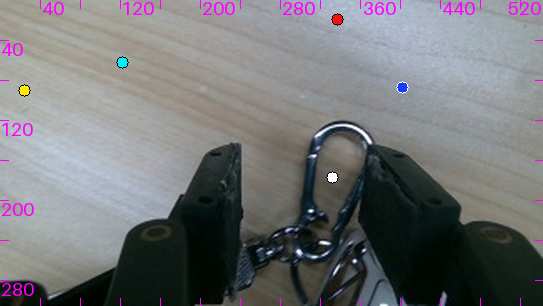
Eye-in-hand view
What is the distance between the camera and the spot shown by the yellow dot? ~12.1 centimeters
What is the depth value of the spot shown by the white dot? ~12.1 centimeters
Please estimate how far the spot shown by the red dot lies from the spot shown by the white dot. ~5.2 centimeters
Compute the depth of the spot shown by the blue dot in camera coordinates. ~11.9 centimeters
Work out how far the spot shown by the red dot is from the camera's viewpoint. ~11.9 centimeters
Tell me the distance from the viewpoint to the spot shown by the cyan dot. ~12.0 centimeters
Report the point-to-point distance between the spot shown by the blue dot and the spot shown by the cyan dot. ~9.3 centimeters
